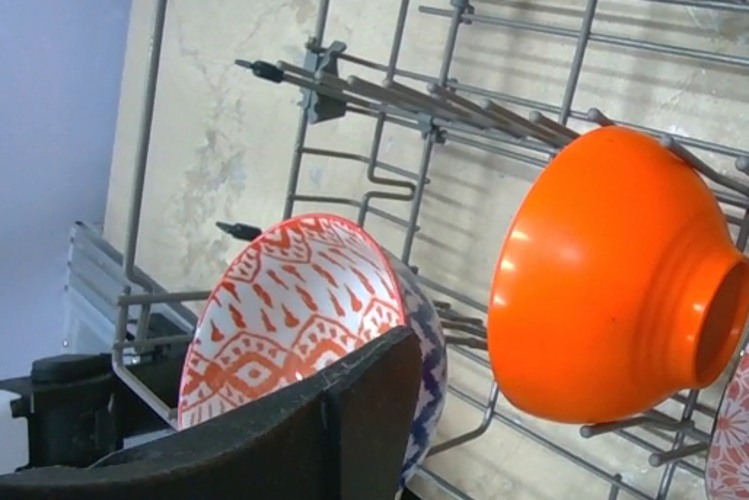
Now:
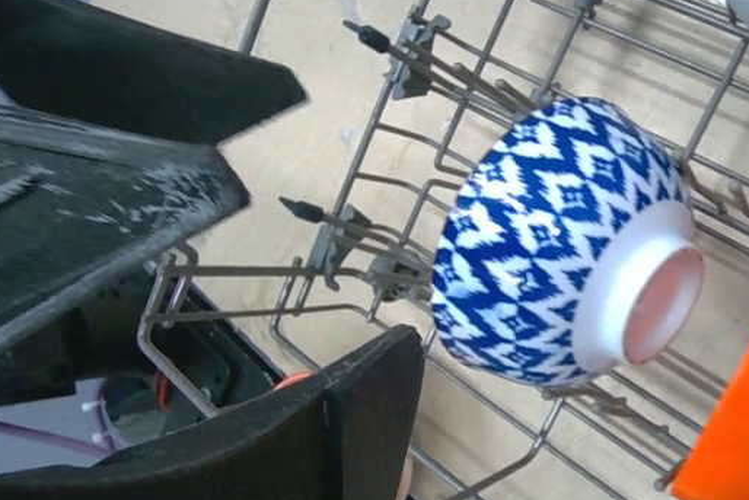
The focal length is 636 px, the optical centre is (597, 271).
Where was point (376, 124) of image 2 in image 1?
[301, 149]
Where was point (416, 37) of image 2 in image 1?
[317, 64]
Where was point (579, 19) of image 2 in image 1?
[459, 16]
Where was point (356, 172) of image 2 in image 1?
[293, 196]
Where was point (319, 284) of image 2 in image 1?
hidden
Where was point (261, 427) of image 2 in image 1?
on the gripper
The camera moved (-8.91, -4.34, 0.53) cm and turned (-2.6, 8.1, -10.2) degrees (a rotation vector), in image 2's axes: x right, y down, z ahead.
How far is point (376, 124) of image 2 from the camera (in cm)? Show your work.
Same point in image 1: (301, 149)
Lens distortion: small
Without the rotation = (301, 149) rotated by (2.6, -8.1, 10.2) degrees = (211, 44)
Parallax in x = 211 − 376 = -165 px
Pixels from centre = 211 − 597 = -386 px
Depth = (focal length × move right − pixels from centre × move ahead) ÷ parallax = (636 × (-8.91) − (-386) × 0.53) ÷ (-165) = (-5666.76 − (-204.58)) ÷ (-165) = -5462.18 ÷ (-165) = 33.1 cm
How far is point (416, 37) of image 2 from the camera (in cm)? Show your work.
Same point in image 1: (317, 64)
Lens distortion: small
Without the rotation = (317, 64) rotated by (2.6, -8.1, 10.2) degrees = (245, -44)
Parallax in x = 245 − 416 = -171 px
Pixels from centre = 245 − 597 = -352 px
Depth = (focal length × move right − pixels from centre × move ahead) ÷ parallax = (636 × (-8.91) − (-352) × 0.53) ÷ (-171) = (-5666.76 − (-186.56)) ÷ (-171) = -5480.2 ÷ (-171) = 32.0 cm
